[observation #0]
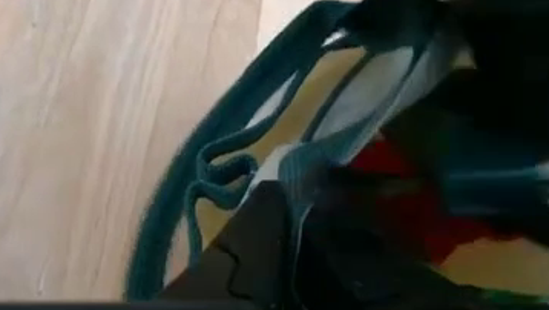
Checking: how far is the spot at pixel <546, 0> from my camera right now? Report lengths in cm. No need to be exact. 9cm
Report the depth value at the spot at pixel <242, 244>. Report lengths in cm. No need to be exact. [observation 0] 7cm
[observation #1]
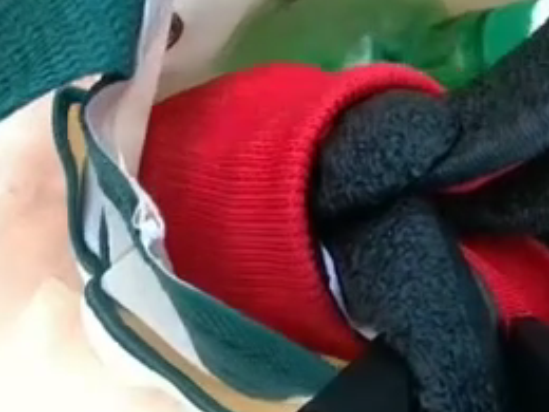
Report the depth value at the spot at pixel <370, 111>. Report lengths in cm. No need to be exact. 10cm
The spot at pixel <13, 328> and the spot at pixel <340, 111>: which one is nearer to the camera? The spot at pixel <340, 111>
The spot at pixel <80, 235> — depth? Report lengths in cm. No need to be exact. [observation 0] 20cm
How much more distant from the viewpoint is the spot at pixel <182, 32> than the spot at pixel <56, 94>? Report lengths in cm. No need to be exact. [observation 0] 4cm
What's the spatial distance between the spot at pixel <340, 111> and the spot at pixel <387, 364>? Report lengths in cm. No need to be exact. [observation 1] 4cm
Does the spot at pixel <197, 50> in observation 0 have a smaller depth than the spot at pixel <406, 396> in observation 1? No
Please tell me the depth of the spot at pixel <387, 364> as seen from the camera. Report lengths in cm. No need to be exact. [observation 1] 9cm
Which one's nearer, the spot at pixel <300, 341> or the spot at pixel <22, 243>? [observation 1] The spot at pixel <300, 341>
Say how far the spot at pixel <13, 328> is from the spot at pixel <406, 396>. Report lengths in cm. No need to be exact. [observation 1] 19cm
